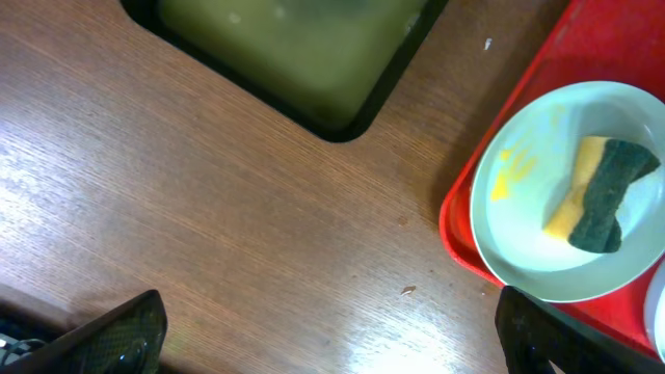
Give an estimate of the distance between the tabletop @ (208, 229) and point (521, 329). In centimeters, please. Approx. 25 cm.
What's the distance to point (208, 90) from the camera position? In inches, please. Approx. 10 in.
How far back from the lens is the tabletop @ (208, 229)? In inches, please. Approx. 11 in.
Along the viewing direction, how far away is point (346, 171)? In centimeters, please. Approx. 28 cm.
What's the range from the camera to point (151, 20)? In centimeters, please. Approx. 24 cm.
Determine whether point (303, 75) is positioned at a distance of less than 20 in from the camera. Yes.
